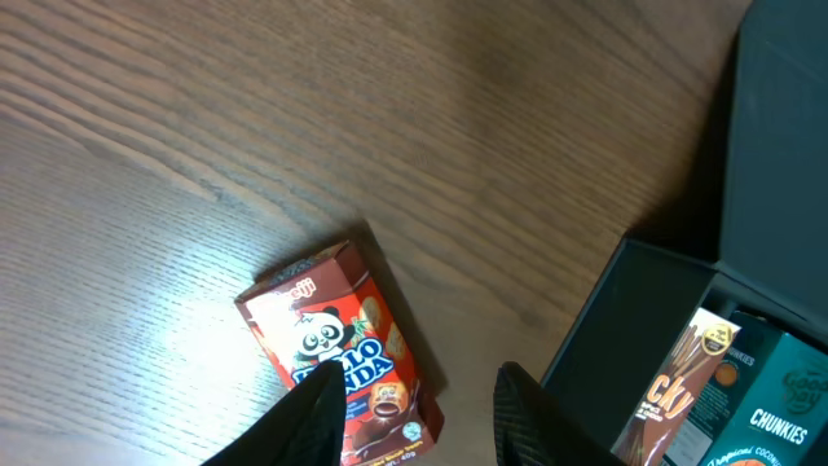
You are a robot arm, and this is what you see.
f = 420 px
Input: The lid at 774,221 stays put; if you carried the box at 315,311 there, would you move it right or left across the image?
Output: Right.
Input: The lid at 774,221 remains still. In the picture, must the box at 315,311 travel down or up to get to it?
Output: Up.
